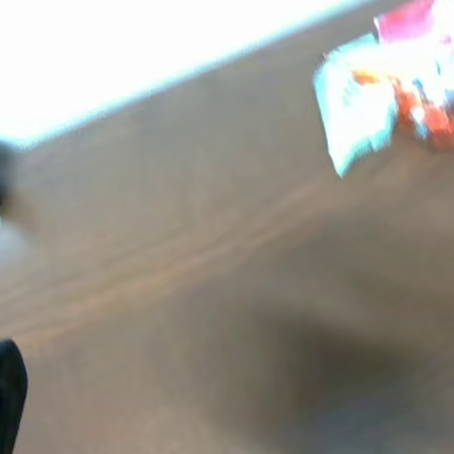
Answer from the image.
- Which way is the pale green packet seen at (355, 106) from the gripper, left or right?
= right
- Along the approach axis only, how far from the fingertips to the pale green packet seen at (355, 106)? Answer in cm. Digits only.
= 30.7
